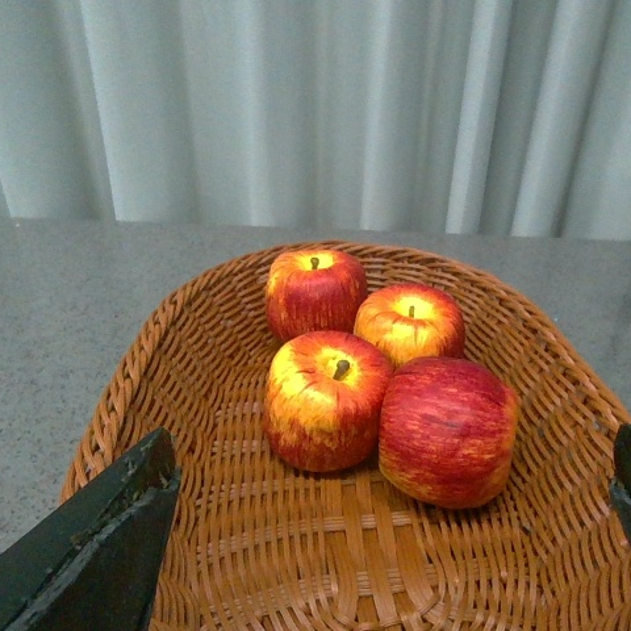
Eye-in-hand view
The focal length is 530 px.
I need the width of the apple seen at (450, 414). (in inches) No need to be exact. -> ~2 inches
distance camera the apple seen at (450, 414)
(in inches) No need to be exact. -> ~9 inches
